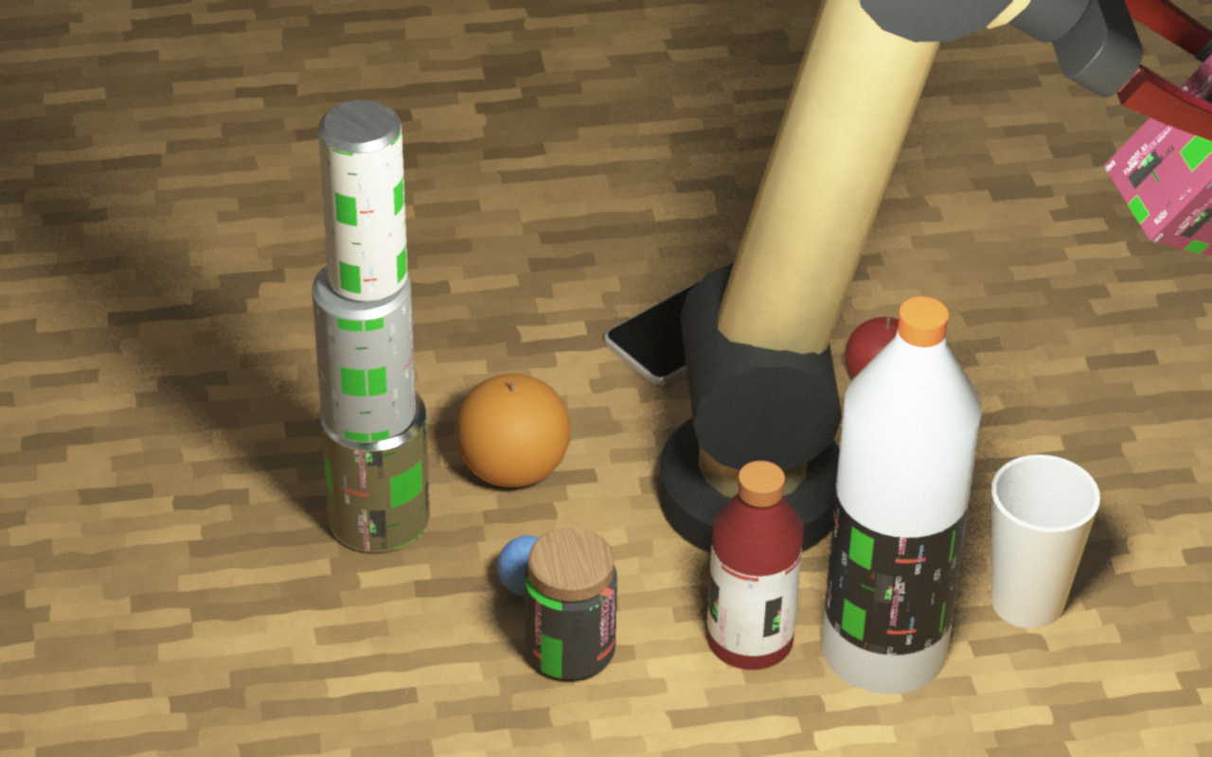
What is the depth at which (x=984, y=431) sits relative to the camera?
2.20 m

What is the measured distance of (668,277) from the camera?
2.33 m

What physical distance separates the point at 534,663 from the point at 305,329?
39.4cm

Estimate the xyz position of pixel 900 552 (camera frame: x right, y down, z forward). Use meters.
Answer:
(0.193, 0.113, 1.914)

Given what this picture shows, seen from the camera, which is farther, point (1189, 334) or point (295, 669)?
point (1189, 334)

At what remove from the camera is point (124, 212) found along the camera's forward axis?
237.4 centimetres

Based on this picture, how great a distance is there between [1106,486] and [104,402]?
751 mm

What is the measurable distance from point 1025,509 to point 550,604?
348mm

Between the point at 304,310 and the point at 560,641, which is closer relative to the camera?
the point at 560,641

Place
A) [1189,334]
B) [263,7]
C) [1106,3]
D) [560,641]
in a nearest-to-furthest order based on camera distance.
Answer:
[1106,3]
[560,641]
[1189,334]
[263,7]

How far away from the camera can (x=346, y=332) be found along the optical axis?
1951 millimetres

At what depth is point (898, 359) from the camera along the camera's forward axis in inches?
72.52

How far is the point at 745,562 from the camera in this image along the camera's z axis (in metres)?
1.95

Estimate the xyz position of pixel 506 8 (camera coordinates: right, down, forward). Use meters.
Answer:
(-0.088, -0.327, 2.587)

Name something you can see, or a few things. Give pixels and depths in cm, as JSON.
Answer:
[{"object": "jar", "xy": [570, 604], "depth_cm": 196.1}]

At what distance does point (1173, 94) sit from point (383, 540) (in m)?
0.65

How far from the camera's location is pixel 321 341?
197.4 centimetres

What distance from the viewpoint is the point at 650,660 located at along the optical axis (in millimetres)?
2029
